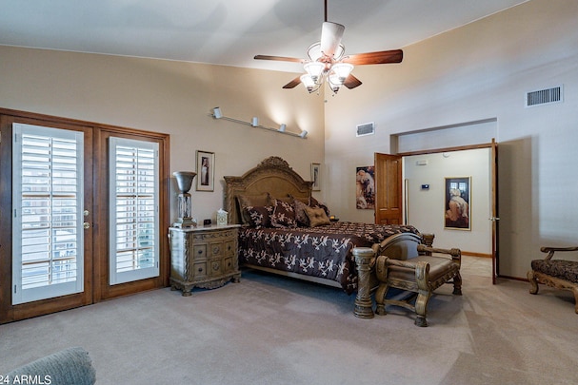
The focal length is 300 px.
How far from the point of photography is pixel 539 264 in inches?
155

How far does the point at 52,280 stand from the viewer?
3305mm

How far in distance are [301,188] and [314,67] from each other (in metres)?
3.59

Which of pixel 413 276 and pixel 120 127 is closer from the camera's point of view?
pixel 413 276

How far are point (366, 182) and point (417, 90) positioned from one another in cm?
207

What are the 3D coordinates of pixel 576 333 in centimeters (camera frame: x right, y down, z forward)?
(270, 132, 281)

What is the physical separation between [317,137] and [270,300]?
440 cm

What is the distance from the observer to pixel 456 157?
720 cm

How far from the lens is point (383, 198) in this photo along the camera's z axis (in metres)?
5.96

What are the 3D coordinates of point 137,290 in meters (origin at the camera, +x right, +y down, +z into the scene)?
(-2.06, 1.33, 4.04)

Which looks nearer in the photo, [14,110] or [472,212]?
[14,110]

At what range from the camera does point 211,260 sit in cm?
419

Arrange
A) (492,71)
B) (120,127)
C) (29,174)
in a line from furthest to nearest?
1. (492,71)
2. (120,127)
3. (29,174)

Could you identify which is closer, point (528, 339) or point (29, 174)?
point (528, 339)

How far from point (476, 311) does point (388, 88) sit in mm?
4498

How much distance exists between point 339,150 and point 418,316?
461cm

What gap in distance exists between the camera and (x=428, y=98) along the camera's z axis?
5690mm

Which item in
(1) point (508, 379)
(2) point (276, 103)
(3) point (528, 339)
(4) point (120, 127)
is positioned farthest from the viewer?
(2) point (276, 103)

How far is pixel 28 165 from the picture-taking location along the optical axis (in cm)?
316

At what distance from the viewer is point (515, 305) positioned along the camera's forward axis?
3574 mm

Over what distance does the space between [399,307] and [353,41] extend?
4.22 meters

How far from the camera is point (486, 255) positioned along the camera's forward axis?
6714 millimetres

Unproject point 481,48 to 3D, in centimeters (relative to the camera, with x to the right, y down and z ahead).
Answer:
(325, -244, 510)
